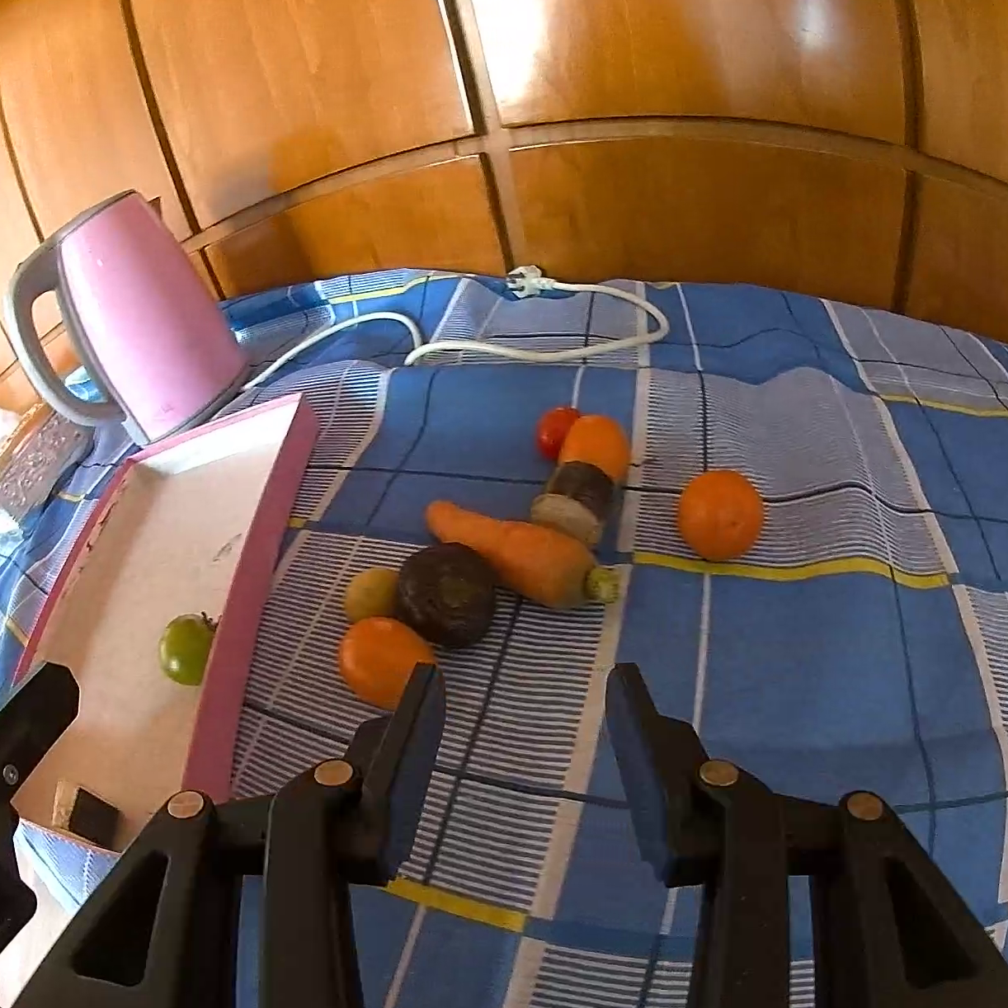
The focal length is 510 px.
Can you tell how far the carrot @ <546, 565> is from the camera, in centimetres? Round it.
20
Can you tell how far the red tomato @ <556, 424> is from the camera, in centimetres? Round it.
26
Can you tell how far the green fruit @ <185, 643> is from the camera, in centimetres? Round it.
18
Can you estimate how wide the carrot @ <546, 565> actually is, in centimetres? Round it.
3
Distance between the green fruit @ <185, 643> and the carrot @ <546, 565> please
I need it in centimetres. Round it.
16
